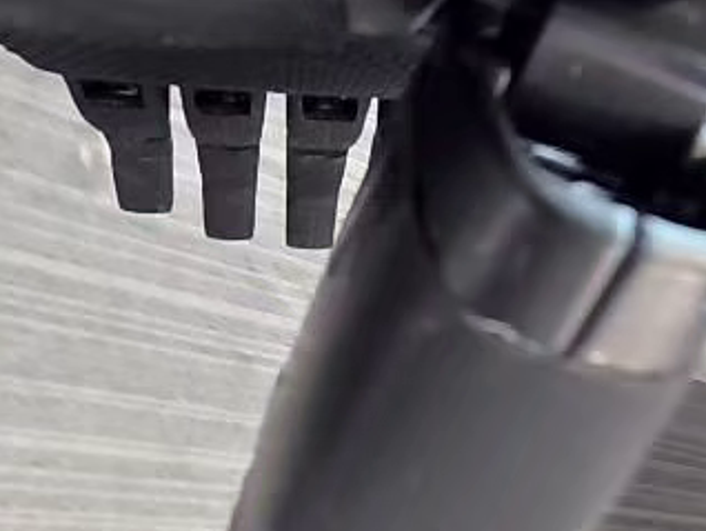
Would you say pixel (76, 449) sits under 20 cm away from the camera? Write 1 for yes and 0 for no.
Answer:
0
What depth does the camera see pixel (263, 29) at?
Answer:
6.4 cm.
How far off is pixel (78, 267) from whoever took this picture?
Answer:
52.3 cm.
